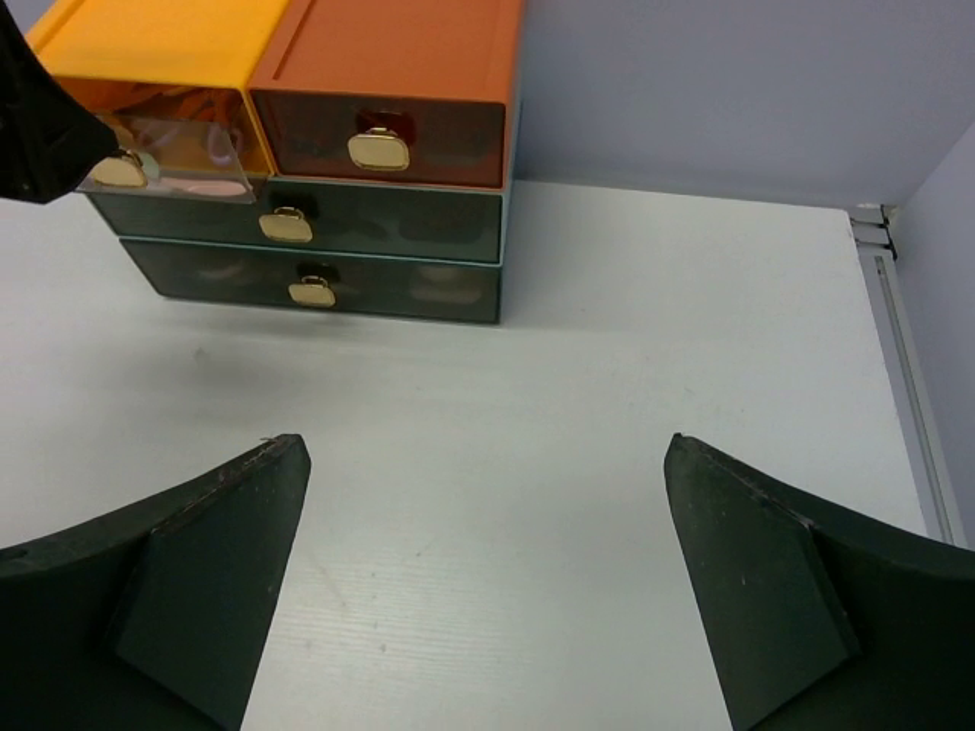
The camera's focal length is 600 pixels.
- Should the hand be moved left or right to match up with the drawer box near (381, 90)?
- The drawer box near (381, 90)? left.
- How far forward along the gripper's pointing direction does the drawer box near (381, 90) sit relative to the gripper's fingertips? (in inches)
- Approx. 11.1 inches.
